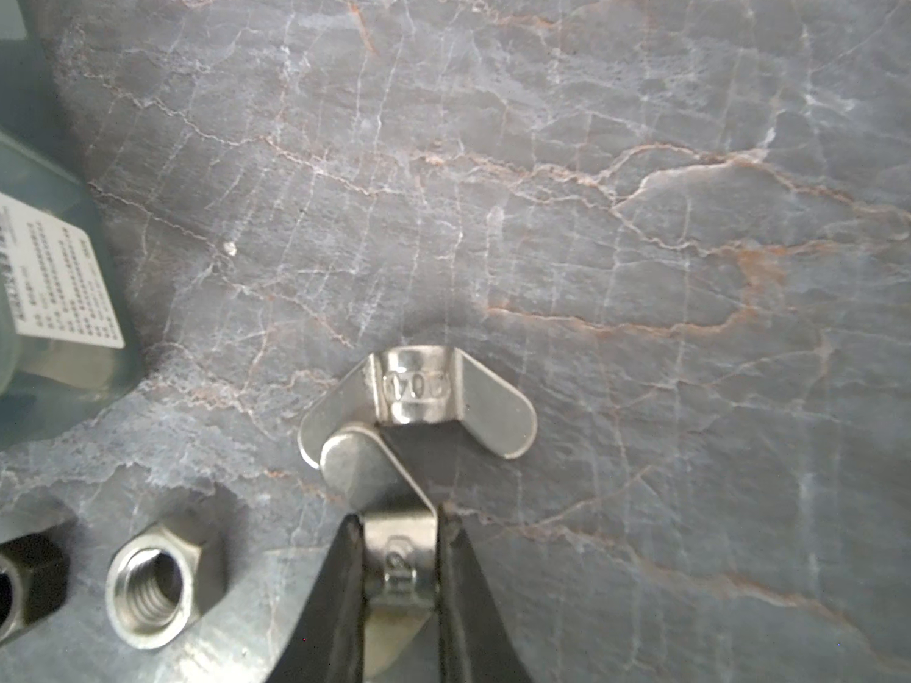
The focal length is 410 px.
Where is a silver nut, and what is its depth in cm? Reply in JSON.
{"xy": [159, 567], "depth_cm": 10.7}
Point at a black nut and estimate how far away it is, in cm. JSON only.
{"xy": [13, 585], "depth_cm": 10.0}
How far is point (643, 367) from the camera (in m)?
0.103
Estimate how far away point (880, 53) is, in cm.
11.0
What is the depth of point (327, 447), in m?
0.090
